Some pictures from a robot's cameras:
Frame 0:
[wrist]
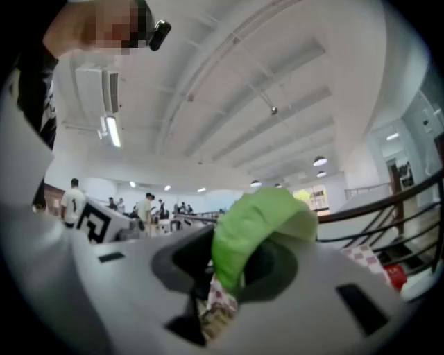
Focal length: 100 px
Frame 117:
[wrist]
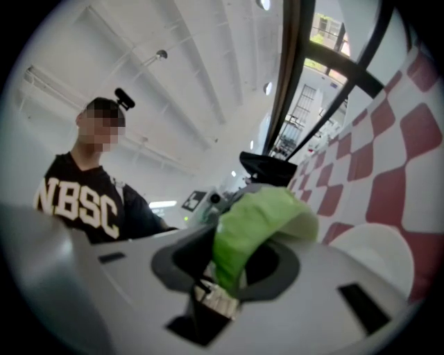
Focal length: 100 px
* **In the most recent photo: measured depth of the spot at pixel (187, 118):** 2.82 m.
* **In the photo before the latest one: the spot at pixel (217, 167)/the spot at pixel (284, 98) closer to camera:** The spot at pixel (284, 98).
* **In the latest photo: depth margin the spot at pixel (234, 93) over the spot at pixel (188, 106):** 1.10 m.
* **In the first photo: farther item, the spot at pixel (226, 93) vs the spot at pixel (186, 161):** The spot at pixel (186, 161).
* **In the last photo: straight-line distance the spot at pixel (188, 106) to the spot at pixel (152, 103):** 1.15 m.
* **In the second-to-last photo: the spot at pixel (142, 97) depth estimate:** 1.65 m.
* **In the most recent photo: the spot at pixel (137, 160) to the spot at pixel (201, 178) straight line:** 2.84 m.
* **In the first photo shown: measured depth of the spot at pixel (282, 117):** 2.83 m.
